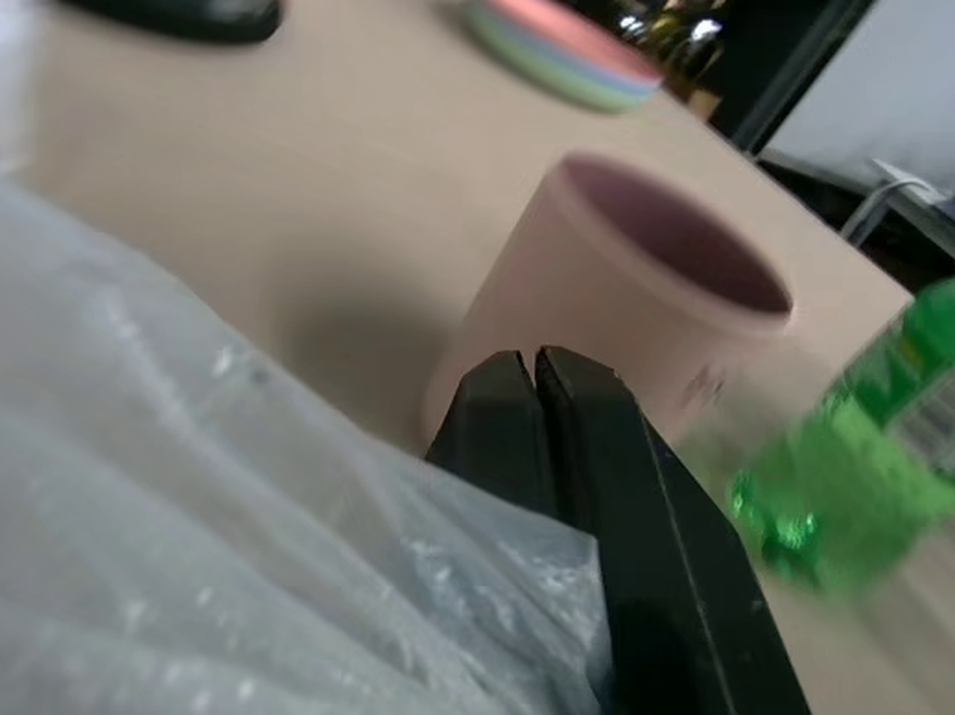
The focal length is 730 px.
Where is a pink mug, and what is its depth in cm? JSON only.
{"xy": [616, 269], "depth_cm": 17.3}
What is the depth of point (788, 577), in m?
0.253
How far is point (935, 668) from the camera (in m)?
0.251
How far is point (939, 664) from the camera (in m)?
0.253
